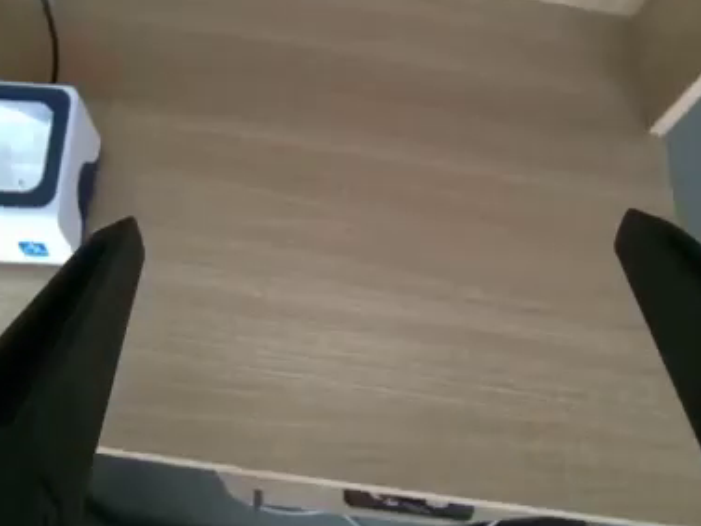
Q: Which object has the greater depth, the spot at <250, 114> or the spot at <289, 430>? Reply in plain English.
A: The spot at <250, 114> is farther.
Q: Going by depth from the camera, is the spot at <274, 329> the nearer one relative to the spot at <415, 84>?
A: yep
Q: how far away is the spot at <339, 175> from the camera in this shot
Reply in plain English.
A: Roughly 50.6 centimeters from the viewpoint.
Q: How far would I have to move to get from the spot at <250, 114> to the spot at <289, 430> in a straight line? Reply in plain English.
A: Around 27.0 centimeters, point to point.
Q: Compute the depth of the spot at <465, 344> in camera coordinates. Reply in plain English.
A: Maybe 45.4 centimeters.
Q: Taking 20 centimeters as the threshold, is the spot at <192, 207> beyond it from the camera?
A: yep
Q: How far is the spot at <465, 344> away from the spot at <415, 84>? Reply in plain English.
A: approx 25.3 centimeters
